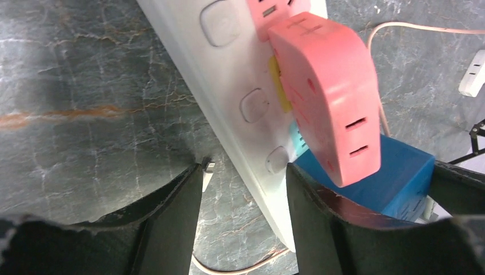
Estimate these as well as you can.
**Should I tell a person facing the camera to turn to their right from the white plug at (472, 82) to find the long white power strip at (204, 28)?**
yes

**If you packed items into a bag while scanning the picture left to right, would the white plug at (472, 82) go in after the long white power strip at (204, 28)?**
yes

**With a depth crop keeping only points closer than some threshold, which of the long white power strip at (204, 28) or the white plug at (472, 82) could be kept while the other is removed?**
the long white power strip

